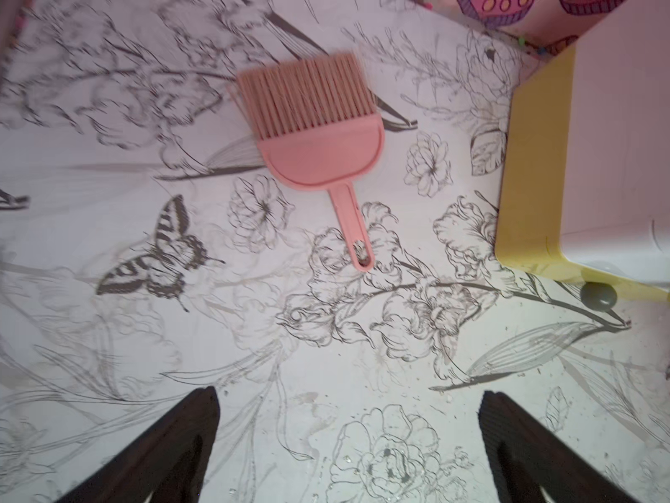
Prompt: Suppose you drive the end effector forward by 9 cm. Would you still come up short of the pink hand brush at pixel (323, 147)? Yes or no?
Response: yes

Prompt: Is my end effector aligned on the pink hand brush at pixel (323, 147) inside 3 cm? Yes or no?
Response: no

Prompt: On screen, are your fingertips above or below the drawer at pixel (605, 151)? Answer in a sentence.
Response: In the photo, the fingertips are below the drawer at pixel (605, 151).

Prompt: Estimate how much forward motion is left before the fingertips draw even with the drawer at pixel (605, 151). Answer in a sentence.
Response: Measured along the approach axis, the fingertips are short of the drawer at pixel (605, 151) by 15.8 cm.

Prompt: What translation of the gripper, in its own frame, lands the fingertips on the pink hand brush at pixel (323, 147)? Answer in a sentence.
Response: Using the gripper's own axes, the move from the fingertips to the pink hand brush at pixel (323, 147) is 2.6 cm left, 4.6 cm up and 21.1 cm forward.

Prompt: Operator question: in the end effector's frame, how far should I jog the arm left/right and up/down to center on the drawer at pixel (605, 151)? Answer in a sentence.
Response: To line the gripper up with the drawer at pixel (605, 151) in its own frame, it should move 19.4 cm right and 5.2 cm up.

